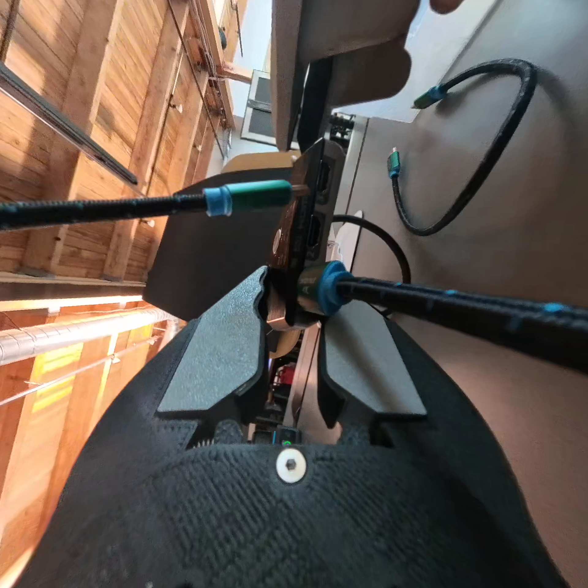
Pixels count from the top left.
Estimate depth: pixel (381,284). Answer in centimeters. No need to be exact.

7 cm

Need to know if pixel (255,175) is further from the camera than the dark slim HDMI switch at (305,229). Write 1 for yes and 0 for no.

1

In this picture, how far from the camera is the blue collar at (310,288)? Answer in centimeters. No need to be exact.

9 cm

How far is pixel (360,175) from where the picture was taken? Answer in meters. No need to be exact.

0.51 m

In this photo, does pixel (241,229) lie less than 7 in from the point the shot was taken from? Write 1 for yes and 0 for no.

0

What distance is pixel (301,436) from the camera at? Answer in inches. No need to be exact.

19 in

